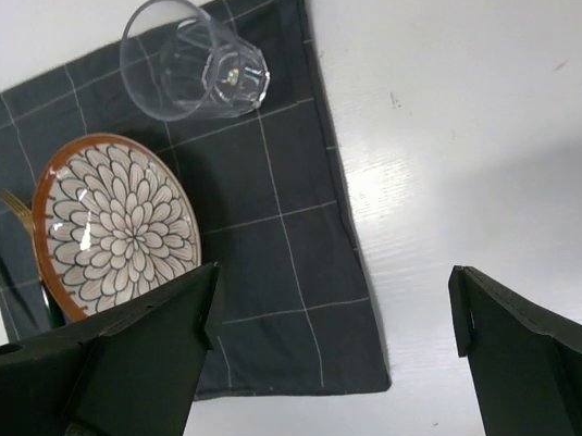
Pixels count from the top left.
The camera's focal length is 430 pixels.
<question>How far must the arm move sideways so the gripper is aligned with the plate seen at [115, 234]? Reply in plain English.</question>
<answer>Something like 241 millimetres to the left.</answer>
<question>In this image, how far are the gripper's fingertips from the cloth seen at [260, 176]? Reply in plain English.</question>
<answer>Around 252 millimetres, I'd say.</answer>
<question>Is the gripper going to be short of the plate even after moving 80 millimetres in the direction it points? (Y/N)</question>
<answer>Y</answer>
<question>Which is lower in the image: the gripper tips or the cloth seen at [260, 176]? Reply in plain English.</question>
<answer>In the image, the gripper tips appear lower than the cloth seen at [260, 176].</answer>
